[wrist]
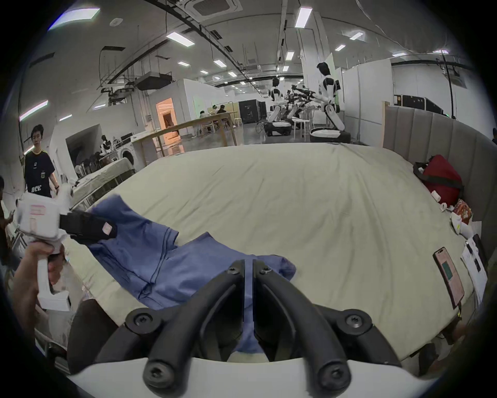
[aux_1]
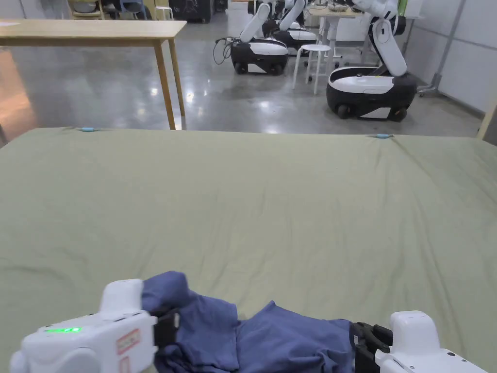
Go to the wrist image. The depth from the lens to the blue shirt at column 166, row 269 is 22.6 centimetres.
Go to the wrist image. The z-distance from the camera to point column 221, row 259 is 22.4 centimetres.
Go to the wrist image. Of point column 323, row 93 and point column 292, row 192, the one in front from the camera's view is point column 292, row 192.
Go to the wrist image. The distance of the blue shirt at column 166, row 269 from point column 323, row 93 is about 277.3 centimetres.
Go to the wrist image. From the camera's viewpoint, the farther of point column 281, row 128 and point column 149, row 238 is point column 281, row 128.
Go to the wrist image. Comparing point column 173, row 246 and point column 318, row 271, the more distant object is point column 173, row 246.
